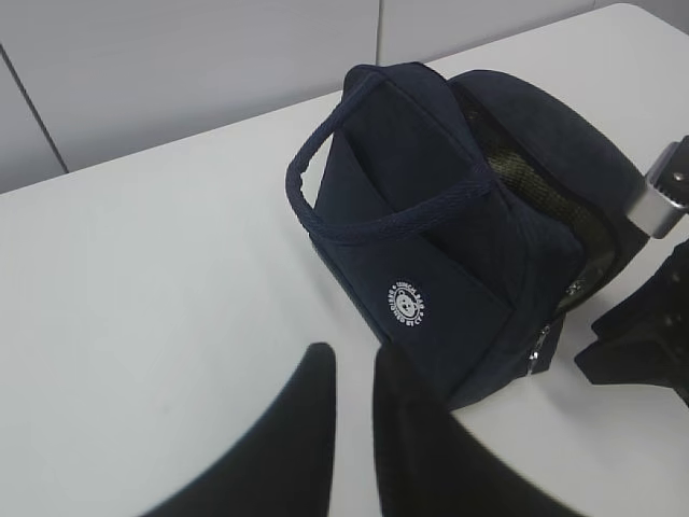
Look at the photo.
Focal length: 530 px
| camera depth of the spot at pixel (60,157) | 22.9 in. |
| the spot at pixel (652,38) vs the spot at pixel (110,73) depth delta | 8.7 in. |
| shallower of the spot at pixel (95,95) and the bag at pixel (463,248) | The bag at pixel (463,248). |
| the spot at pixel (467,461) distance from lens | 2.9 in. |
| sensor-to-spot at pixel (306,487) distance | 2.6 in. |
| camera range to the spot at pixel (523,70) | 28.0 in. |
